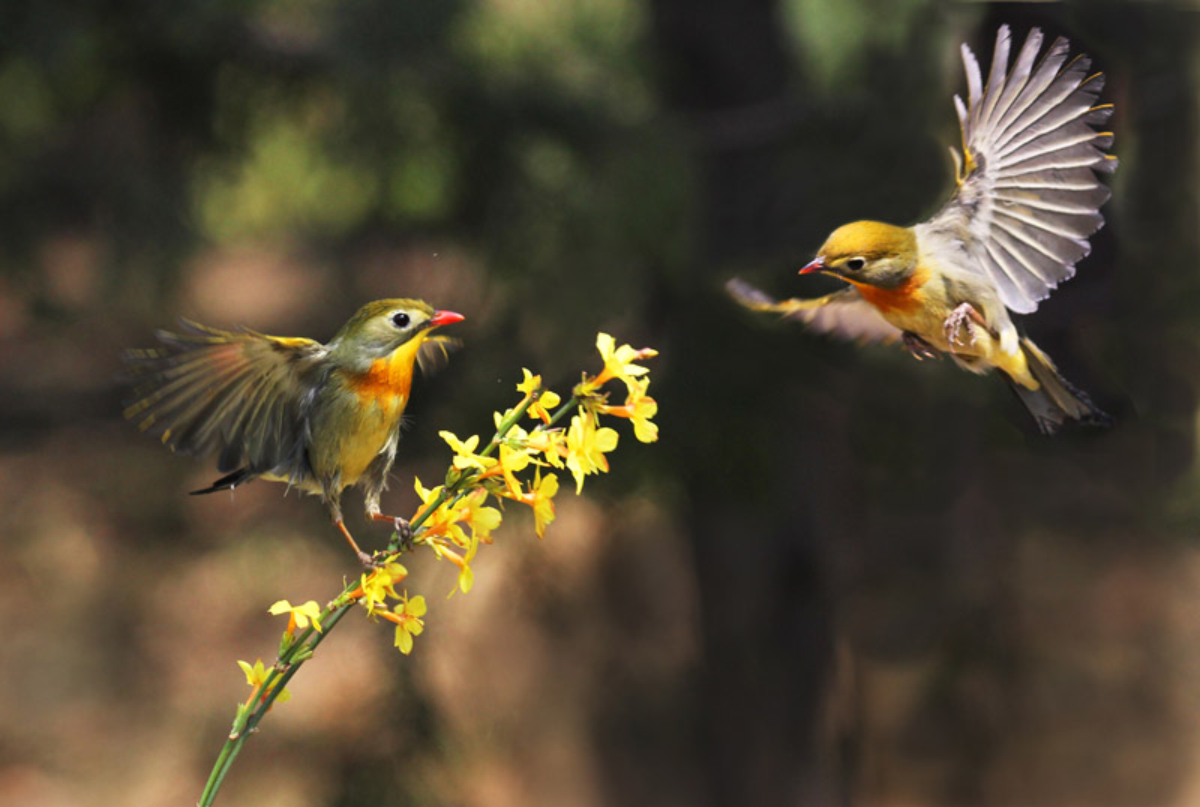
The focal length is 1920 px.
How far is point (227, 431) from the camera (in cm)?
50.3
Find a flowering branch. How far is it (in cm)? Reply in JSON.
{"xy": [461, 518], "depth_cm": 48.4}
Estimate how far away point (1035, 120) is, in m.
0.45
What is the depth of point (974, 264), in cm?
46.9
